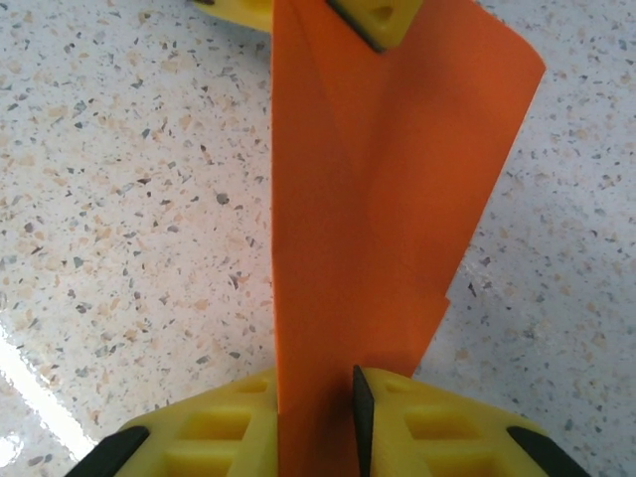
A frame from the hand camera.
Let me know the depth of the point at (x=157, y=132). 11.6 cm
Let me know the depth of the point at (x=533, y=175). 12.8 cm
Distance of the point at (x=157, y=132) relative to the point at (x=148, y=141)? 0.4 cm
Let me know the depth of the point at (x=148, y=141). 11.5 cm
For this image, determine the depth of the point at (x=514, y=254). 12.0 cm
